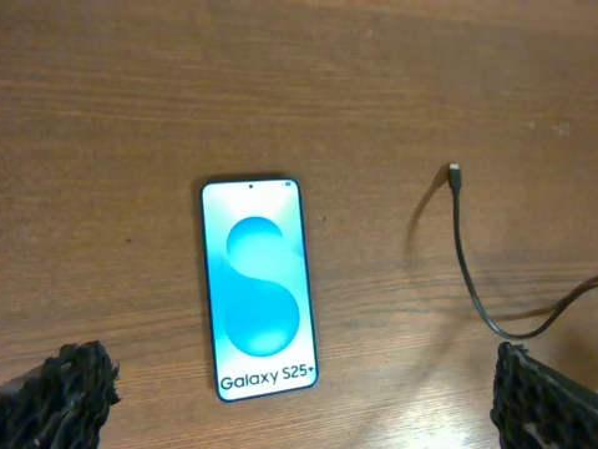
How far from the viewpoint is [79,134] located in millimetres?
289

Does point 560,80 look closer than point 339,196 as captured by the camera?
No

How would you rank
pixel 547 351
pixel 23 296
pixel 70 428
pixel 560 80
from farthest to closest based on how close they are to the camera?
pixel 560 80
pixel 547 351
pixel 23 296
pixel 70 428

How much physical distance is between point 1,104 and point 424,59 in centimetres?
33.6

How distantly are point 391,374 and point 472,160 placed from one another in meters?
0.205

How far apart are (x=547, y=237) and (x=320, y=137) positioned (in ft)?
0.790

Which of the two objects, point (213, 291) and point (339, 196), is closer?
point (213, 291)

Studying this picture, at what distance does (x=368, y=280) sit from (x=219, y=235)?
0.125m

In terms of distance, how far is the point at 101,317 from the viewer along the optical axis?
0.917 feet

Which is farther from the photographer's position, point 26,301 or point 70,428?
point 26,301

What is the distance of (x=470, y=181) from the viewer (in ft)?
1.196

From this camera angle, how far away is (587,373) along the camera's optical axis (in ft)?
1.231

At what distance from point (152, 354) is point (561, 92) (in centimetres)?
45.0

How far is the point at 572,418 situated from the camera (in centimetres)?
6.8

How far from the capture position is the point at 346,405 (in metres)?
0.315

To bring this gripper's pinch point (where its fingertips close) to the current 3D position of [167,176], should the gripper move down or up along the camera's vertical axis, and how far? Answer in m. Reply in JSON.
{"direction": "up", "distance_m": 0.069}

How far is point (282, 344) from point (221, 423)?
0.070m

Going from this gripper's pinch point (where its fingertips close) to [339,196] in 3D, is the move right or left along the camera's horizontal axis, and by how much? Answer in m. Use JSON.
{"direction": "right", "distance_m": 0.031}

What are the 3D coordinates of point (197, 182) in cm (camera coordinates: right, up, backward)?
(-7.6, 3.1, -30.5)

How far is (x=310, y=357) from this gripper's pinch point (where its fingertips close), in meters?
0.218

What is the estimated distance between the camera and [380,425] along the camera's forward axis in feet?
1.050

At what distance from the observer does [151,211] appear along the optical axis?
0.968 feet

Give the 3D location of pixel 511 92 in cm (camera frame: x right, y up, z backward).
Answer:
(20.8, 12.9, -38.7)

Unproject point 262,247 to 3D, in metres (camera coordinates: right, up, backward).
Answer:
(-0.027, -0.017, -0.303)

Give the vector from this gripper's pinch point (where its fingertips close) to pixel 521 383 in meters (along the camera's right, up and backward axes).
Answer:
(0.046, 0.000, 0.010)

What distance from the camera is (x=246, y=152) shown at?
12.46 inches

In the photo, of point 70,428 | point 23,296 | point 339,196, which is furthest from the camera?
point 339,196
